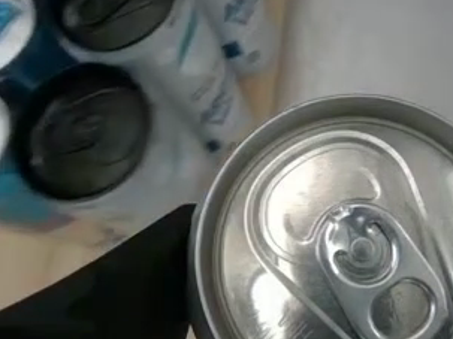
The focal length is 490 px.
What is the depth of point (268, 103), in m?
0.34
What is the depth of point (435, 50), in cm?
38.2
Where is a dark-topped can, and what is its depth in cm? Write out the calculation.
Position in the image: (109, 157)
Edge pixels: (60, 210), (153, 105)
Apparent size = sqrt((153 - 60)**2 + (210 - 105)**2) = 140 px
True size ~ 4.8 cm
Depth = focal length * true size / apparent size = 490 * 4.8 / 140 = 16.8 cm
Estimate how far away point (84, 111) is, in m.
0.17
